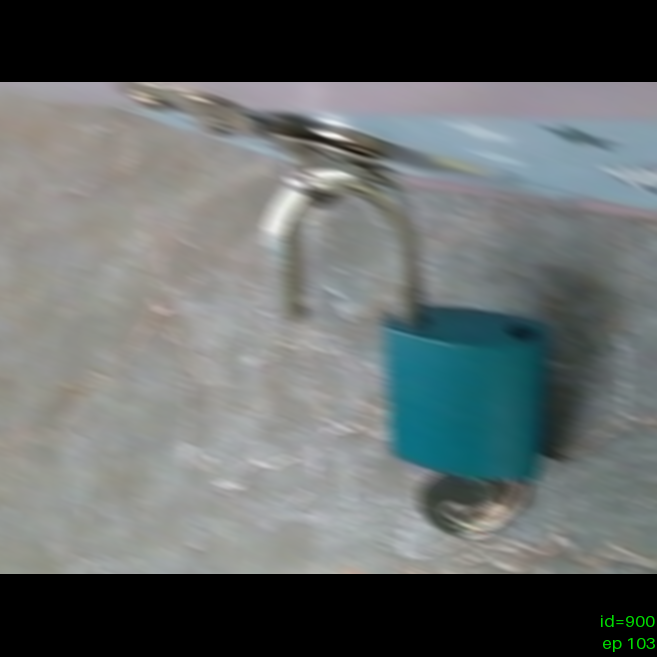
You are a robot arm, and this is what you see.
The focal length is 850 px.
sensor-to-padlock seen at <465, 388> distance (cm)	12.3
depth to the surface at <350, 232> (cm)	18.8
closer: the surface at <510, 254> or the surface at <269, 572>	surface at <510, 254>
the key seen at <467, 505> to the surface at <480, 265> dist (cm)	4.3
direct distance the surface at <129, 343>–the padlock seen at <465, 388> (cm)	18.0
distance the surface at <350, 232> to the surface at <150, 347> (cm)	10.2
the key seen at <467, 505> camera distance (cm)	14.5
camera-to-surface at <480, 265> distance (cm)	15.2
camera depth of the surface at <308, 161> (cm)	11.5
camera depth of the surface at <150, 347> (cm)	26.8
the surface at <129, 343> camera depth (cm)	28.4
